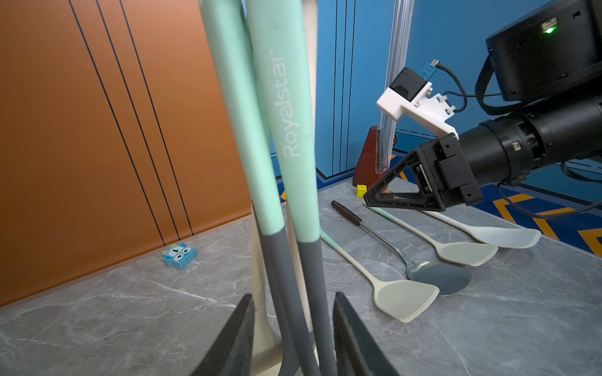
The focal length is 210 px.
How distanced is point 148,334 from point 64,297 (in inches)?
9.20

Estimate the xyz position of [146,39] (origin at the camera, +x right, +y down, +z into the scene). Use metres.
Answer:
(-0.296, -0.273, 0.420)

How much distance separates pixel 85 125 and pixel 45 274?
0.331 m

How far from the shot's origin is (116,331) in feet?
1.201

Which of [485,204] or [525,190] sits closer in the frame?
[525,190]

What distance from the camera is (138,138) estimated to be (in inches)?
18.44

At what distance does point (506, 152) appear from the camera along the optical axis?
0.633ft

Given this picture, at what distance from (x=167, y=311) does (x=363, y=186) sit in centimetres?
60.5

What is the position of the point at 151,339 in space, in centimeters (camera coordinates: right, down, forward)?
(-24.0, 24.4, 35.2)

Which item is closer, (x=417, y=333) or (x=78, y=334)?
(x=417, y=333)

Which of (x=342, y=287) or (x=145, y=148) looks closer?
(x=342, y=287)

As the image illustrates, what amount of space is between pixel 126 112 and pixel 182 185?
0.193 meters

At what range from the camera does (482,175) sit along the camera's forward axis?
0.206 m

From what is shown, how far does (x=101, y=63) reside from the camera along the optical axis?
0.398 metres

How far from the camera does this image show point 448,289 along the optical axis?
0.369 meters

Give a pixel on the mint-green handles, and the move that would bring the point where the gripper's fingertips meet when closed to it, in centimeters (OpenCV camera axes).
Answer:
(287, 113), offset (-0.3, -7.3, -2.5)

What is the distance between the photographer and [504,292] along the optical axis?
15.47 inches

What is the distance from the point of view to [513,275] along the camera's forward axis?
0.421 m
